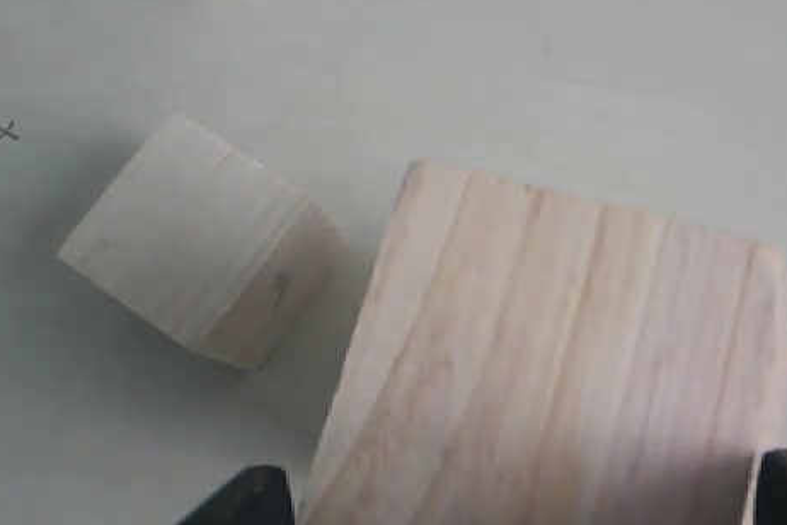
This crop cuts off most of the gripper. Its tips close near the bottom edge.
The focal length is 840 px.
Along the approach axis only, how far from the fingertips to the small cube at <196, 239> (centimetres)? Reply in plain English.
For the fingertips to be even with the small cube at <196, 239>, the arm must advance 11.2 cm.
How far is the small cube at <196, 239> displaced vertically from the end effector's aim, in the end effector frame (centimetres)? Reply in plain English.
Relative to where the jaws point in the wrist view, the small cube at <196, 239> is 0.8 cm up.
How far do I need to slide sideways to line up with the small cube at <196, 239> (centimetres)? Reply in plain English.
Taken left-right from the claw, the small cube at <196, 239> is located 8.3 cm to the left.
